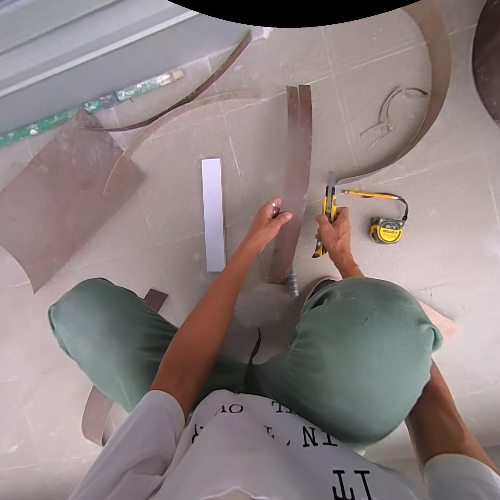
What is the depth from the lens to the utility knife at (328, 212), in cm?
51.0
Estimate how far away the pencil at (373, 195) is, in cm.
56.2
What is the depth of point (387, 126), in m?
0.544
